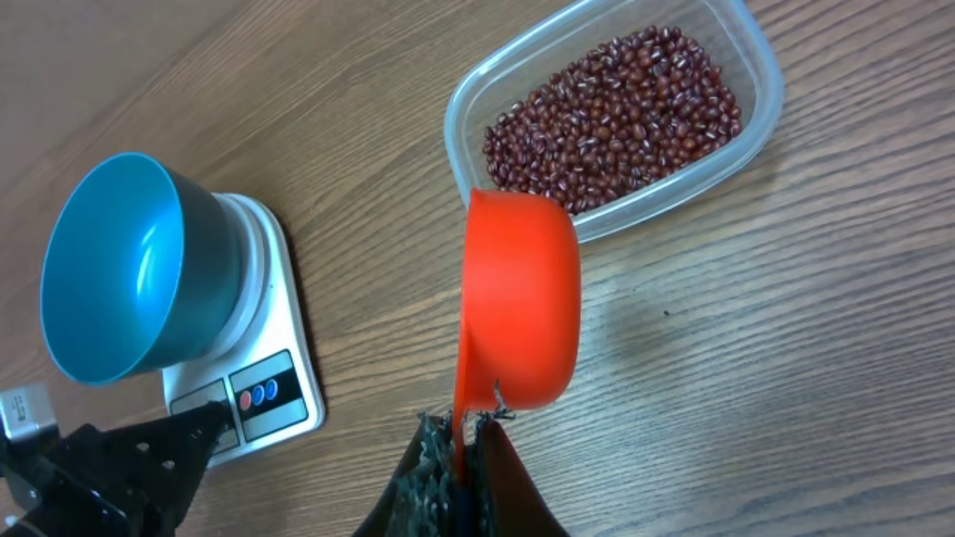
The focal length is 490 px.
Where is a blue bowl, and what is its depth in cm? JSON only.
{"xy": [143, 263], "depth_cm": 41.3}
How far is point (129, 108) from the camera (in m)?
0.56
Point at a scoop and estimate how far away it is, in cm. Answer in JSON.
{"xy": [518, 340], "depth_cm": 9.6}
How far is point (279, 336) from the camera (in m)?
0.37
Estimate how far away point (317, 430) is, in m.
0.37
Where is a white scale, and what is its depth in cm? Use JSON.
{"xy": [254, 373], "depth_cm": 37.6}
